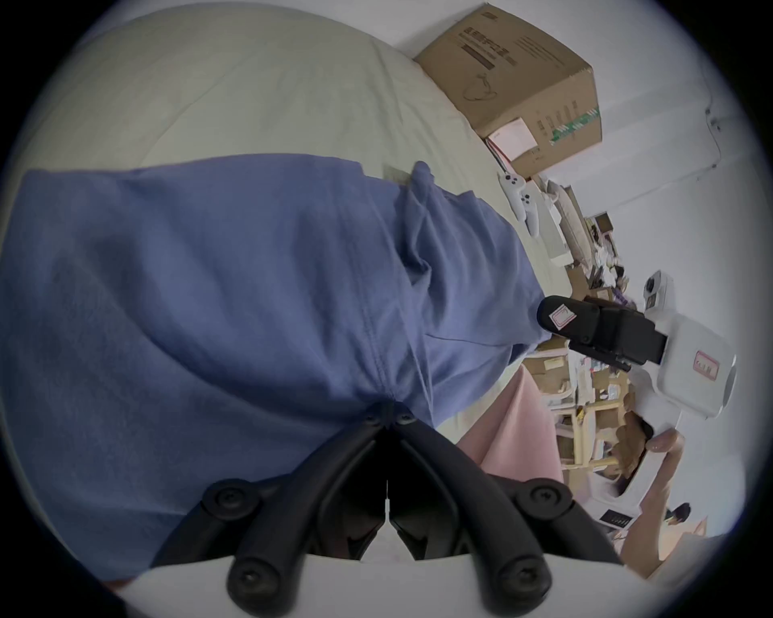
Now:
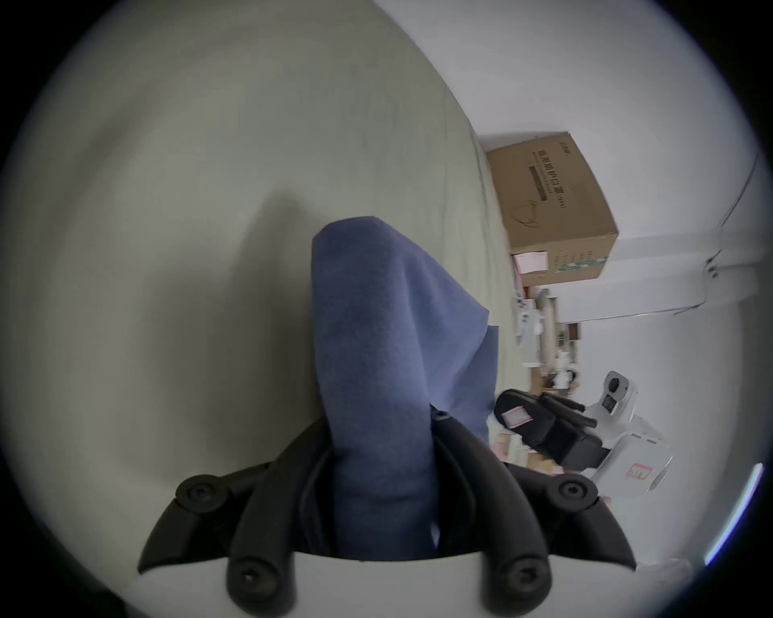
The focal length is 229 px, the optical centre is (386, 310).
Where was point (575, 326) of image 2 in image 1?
[605, 217]
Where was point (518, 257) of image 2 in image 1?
[494, 138]
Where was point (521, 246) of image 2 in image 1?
[489, 123]
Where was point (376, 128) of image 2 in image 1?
out of view
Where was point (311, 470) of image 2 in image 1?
on the gripper
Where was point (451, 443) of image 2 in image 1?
on the gripper
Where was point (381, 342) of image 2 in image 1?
moved
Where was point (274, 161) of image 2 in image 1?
out of view
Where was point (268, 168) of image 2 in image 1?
out of view
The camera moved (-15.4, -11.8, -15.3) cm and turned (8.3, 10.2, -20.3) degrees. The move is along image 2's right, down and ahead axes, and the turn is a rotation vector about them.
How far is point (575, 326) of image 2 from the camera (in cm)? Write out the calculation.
Same point in image 1: (605, 217)
Lens distortion: too large to triangulate
Estimated depth ~ 223.3 cm
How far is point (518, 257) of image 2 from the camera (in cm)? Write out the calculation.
Same point in image 1: (494, 138)
Lens distortion: too large to triangulate
Estimated depth ~ 86.4 cm
